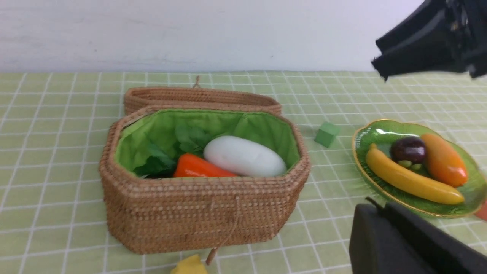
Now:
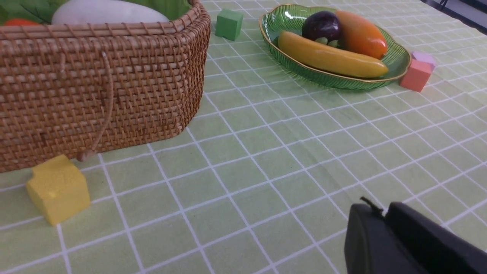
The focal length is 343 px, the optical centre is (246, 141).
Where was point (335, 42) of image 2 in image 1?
[417, 166]
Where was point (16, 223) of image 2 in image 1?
out of view
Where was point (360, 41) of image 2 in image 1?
[441, 169]
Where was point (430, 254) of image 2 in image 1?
on the gripper
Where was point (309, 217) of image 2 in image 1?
out of view
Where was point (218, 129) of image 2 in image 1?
[301, 238]
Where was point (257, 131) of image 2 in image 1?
[332, 245]
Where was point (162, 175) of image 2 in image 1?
[254, 273]
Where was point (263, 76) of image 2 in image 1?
[347, 188]
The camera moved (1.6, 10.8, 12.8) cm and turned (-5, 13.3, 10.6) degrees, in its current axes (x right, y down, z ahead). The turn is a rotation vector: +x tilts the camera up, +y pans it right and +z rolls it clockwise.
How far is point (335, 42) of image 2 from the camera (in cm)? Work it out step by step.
Match in image 1: (417, 166)
Lens distortion: small
Without the rotation = (417, 166) rotated by (5, -13.3, -10.6) degrees = (326, 113)
Shift in y = 113 - 42 = 71 px
Pixels from centre = 113 - 141 = -28 px
Depth = (focal length * move down - pixels from centre * move ahead) / shift = (343 * 10.8 - (-28) * 12.8) / 71 = (3704.4 - (-358.4)) / 71 = 4062.8 / 71 = 57.2 cm
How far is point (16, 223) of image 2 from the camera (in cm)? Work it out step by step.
Match in image 1: out of view, so can't triangulate
Depth by eye ~ 26.9 cm
